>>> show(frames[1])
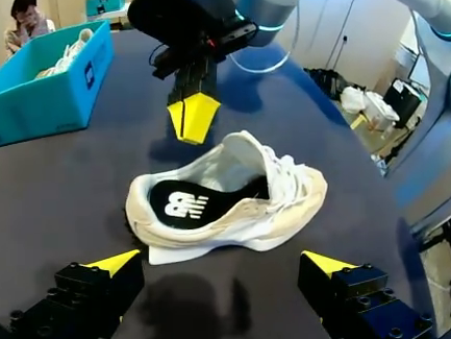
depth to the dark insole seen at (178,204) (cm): 24.2
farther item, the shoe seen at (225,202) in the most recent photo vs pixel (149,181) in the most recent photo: shoe seen at (225,202) in the most recent photo
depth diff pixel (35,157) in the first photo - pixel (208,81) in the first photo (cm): 14.3
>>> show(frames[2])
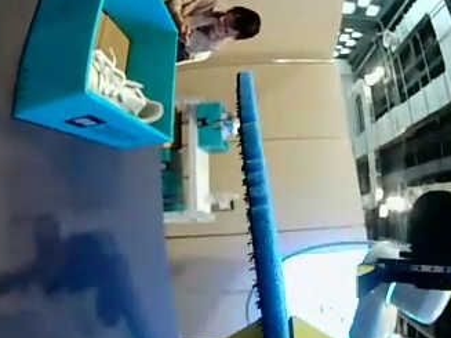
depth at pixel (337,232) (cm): 212.0
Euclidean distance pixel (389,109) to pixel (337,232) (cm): 529.3
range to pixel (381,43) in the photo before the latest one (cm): 181.8
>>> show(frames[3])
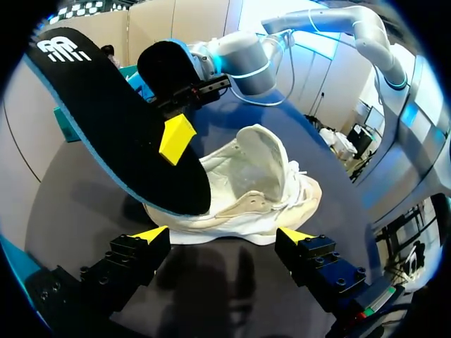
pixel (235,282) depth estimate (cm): 16.8
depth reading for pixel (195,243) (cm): 19.5
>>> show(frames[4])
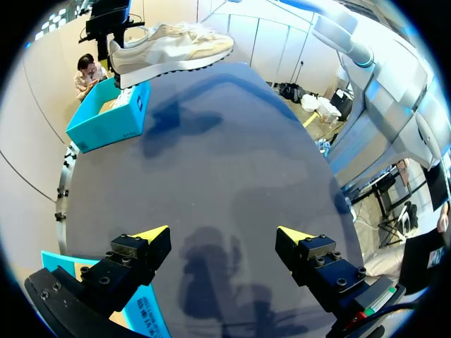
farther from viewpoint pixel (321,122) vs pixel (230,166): pixel (321,122)
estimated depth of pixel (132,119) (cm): 39.5
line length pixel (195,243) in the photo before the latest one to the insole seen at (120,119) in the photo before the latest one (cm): 18.4
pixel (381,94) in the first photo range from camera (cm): 225.2
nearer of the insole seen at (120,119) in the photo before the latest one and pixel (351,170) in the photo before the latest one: insole seen at (120,119) in the photo before the latest one
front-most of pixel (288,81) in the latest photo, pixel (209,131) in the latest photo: pixel (209,131) in the latest photo
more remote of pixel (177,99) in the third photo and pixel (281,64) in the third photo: pixel (281,64) in the third photo
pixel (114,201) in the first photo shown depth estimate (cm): 30.6
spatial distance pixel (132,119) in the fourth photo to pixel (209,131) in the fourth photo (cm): 26.5
